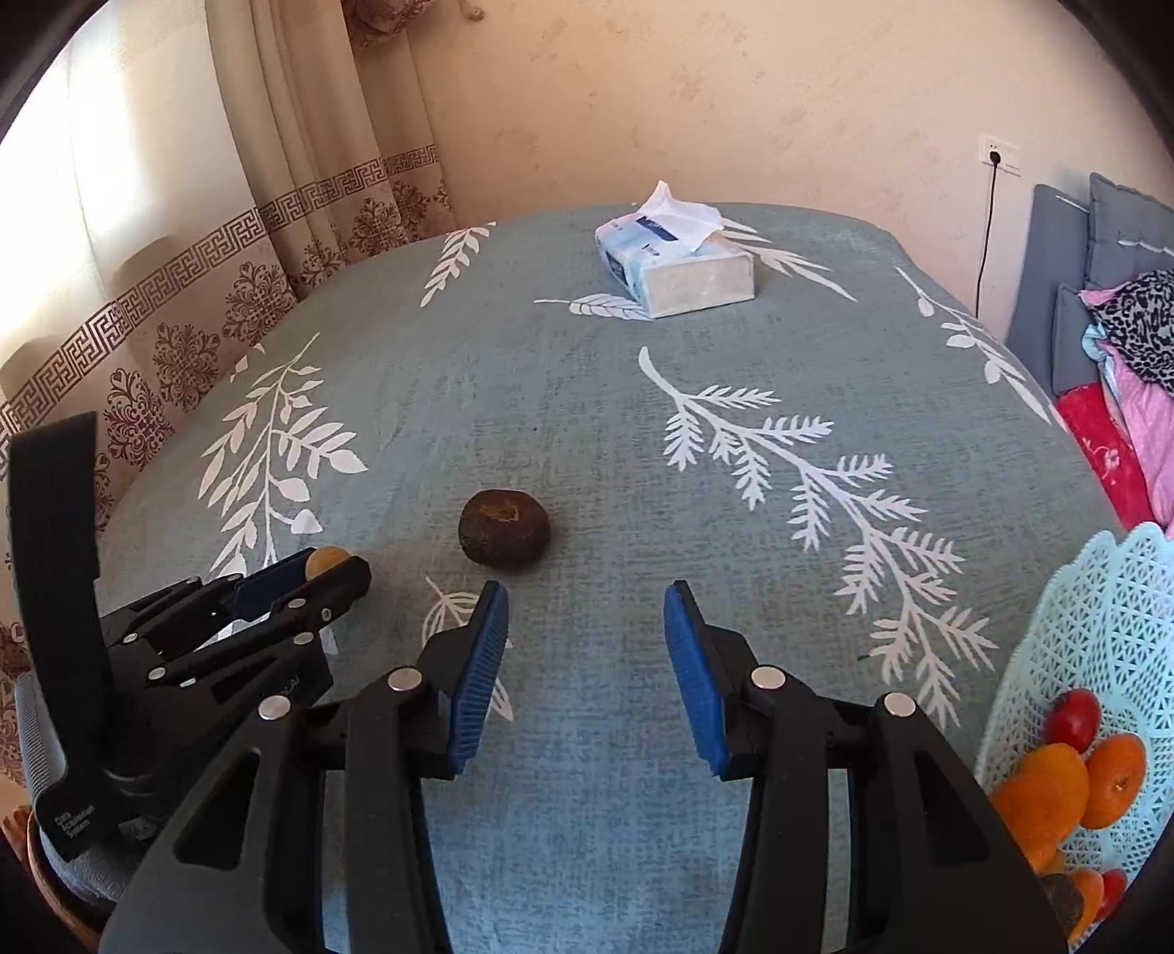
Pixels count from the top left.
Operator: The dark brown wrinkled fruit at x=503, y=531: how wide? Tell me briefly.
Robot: Roughly 0.040 metres.
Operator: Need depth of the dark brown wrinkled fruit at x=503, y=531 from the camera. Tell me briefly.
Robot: That's 0.188 metres.
